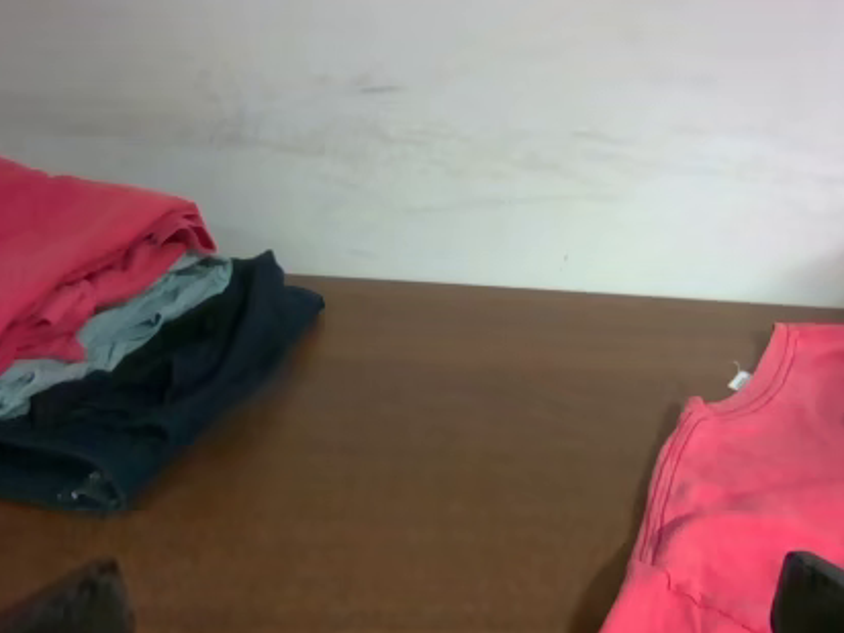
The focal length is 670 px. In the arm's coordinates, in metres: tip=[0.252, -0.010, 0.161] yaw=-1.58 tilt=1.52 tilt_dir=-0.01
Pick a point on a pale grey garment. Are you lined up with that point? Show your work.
Pale grey garment: at (109, 339)
Where the gripper would land if it went straight down: below the picture
Error right in the picture ≈ -0.200 m
Error up in the picture ≈ 0.281 m
Picture right, in the arm's axes = (cos(yaw), sin(yaw)) = (cos(-1.58), sin(-1.58)) = (-0.009, -1.000)
Picture up, in the arm's axes = (-sin(yaw), cos(yaw)) = (1.000, -0.009)
Move = error right · picture right + error up · picture up = -0.200 · (-0.009, -1.000) + 0.281 · (1.000, -0.009) = (0.283, 0.197) m
New position = tip + move = (0.252, -0.010) + (0.283, 0.197) = (0.535, 0.187) m
Distance to move = √(0.283² + 0.197²) = 0.345 m
Lined up (within 0.02 m)? 0.345 ≥ 0.02, so no
